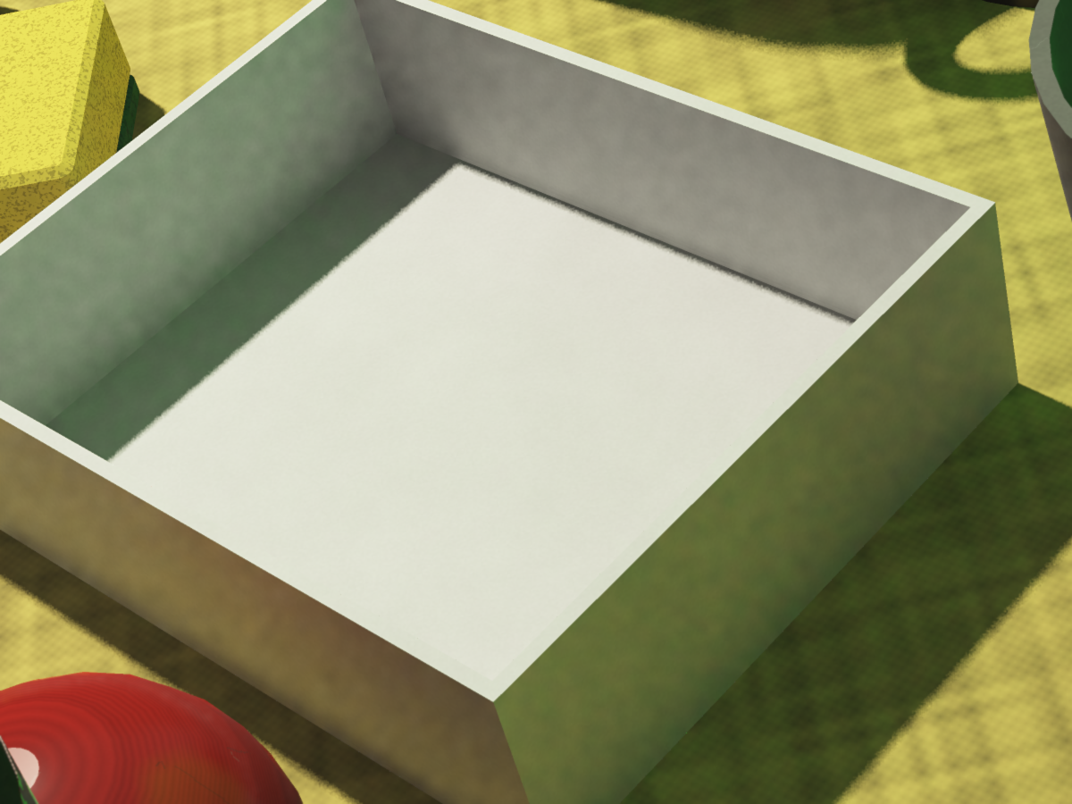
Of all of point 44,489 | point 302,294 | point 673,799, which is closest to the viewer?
point 673,799

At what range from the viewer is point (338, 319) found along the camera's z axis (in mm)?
547

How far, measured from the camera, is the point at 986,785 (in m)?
0.43

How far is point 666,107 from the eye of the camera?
0.51 meters

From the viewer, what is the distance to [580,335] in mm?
526

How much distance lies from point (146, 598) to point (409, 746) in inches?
2.87

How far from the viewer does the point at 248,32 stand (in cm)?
64.0

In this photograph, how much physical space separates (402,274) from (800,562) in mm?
133

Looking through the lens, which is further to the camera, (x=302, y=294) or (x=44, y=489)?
(x=302, y=294)

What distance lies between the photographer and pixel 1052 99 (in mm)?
371

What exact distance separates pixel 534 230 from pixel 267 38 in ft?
0.23

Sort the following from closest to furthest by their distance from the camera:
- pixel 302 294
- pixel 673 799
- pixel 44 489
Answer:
pixel 673 799, pixel 44 489, pixel 302 294

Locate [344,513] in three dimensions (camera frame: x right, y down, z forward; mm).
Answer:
(-37, 22, 503)

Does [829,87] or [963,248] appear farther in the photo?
[829,87]

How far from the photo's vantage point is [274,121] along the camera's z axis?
0.56 meters

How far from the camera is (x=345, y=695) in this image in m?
0.45

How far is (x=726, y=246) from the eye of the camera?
1.727ft

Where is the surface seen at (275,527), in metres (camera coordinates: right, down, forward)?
(-0.050, 0.024, 0.505)

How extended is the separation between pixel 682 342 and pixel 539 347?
3.0 cm

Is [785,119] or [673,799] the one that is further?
[785,119]

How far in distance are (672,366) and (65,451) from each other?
12.1 centimetres

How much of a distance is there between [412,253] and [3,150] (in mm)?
95

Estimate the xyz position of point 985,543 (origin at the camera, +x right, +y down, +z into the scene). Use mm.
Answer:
(80, 25, 466)
